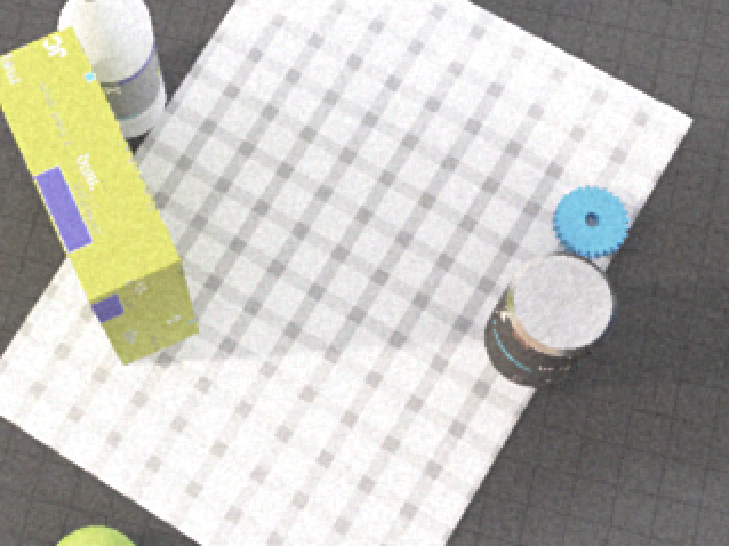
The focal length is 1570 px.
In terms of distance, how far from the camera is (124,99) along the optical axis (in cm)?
105.3

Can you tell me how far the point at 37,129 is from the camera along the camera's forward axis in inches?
35.74

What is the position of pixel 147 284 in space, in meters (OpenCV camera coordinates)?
(-0.126, 0.007, 0.910)

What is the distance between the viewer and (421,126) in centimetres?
114.0

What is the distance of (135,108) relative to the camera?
1078mm

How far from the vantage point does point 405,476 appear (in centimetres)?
108.0

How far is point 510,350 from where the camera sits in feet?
3.373

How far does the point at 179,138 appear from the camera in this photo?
1.129 meters

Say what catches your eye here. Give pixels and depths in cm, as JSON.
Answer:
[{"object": "box", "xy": [94, 195], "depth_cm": 90.0}, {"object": "can", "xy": [549, 318], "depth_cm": 98.5}, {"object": "gear", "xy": [583, 234], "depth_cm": 111.3}, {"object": "bottle", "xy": [115, 37], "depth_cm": 97.4}]

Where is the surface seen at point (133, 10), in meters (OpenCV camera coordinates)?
(-0.145, -0.166, 0.981)

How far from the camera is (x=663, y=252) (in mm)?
1129
